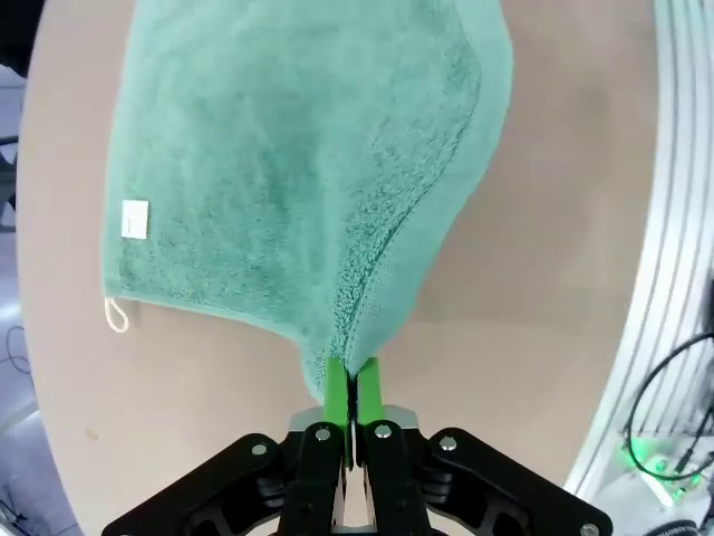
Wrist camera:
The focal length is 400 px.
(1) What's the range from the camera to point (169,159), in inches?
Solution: 11.3 inches
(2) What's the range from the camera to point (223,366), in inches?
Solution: 12.5 inches
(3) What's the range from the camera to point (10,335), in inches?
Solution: 59.3 inches
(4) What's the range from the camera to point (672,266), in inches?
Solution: 14.4 inches
